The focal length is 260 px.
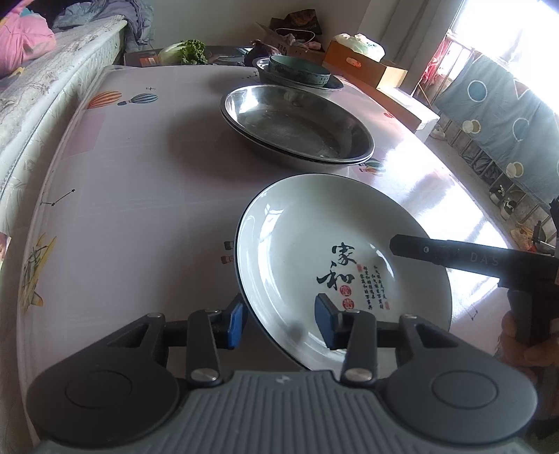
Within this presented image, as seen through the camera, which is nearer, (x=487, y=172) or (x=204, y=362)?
(x=204, y=362)

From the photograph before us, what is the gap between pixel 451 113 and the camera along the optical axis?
6.271 feet

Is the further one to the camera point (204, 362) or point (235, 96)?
point (235, 96)

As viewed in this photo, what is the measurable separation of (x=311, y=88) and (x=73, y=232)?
1.205 ft

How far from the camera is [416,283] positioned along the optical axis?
0.628 feet

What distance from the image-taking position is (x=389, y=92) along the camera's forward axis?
980 millimetres

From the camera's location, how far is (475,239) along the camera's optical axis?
31.4 cm

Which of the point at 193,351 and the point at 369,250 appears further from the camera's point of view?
the point at 369,250

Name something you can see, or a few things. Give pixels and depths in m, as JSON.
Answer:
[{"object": "table", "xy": [139, 196], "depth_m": 0.205}, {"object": "steel plates", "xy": [297, 125], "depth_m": 0.338}]

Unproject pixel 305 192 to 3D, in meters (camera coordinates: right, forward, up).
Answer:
(0.020, 0.207, 0.037)

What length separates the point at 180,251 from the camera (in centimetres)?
18.5

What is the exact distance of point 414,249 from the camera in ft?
0.61

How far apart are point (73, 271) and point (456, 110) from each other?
9.137 ft

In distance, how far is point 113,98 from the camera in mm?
299

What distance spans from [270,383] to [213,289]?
125 millimetres

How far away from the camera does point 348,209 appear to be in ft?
0.72

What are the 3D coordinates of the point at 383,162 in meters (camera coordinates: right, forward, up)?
(0.151, 0.351, 0.112)

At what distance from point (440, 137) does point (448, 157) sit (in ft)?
1.20
